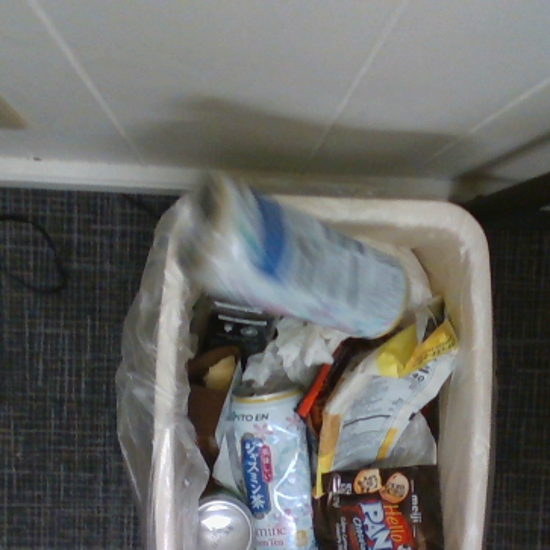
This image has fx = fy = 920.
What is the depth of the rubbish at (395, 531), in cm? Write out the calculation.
Real span ≈ 9.3 cm
Edge pixels: (316, 537), (441, 528)
Span in the image = √((441 - 316)² + (537 - 528)²) = 125 px
Depth = focal length · real span / span in the image = 920 · 9.3 / 125 = 68.4 cm
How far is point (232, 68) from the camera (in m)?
0.495
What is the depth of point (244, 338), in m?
0.675
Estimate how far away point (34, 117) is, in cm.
65.0
